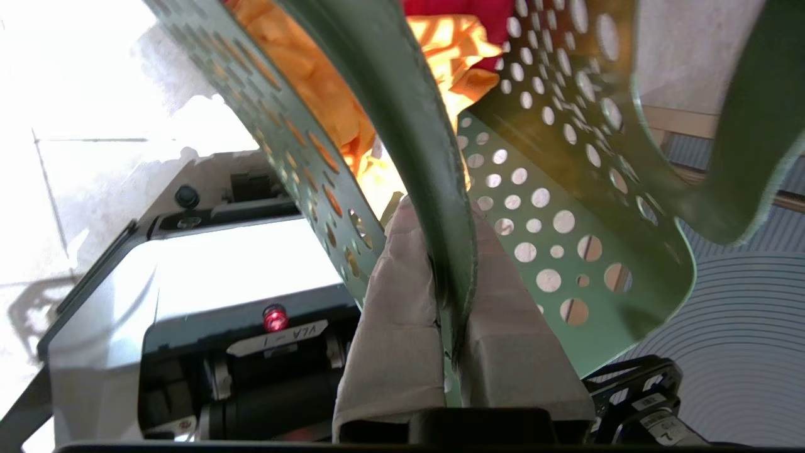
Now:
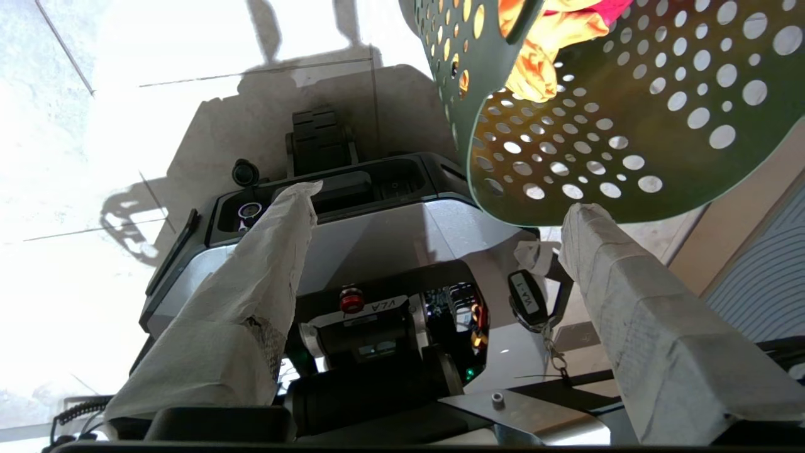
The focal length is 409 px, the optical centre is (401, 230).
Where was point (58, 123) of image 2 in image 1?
out of view
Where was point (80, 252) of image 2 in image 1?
out of view
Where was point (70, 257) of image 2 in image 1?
out of view
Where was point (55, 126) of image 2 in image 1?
out of view
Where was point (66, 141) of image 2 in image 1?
out of view
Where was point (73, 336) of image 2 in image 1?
out of view
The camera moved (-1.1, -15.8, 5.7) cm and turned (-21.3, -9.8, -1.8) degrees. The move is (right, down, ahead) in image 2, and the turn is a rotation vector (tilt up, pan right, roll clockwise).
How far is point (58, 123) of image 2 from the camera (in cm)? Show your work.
Match in image 1: out of view, so can't triangulate
Depth by eye ~ 52.3 cm
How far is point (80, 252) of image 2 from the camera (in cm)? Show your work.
Match in image 1: out of view, so can't triangulate
Depth by eye ~ 66.3 cm
